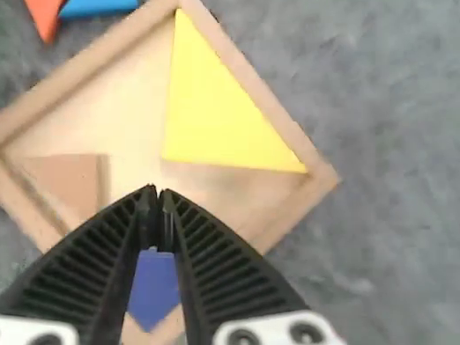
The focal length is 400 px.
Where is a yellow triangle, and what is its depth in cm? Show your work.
Location: (212, 109)
Opposite edges: (163, 152), (243, 89)
Size in pixels = √((243 - 163)² + (152 - 89)²) = 102 px
True size ≈ 5.0 cm
Distance from the camera = focal length · true size / size in pixels = 400 · 5.0 / 102 = 19.6 cm
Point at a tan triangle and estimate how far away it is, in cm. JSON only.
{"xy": [68, 174], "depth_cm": 18.3}
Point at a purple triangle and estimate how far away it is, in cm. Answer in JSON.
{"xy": [152, 290], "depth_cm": 18.2}
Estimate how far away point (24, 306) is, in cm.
7.9
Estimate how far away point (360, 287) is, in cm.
21.0
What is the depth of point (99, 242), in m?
0.101
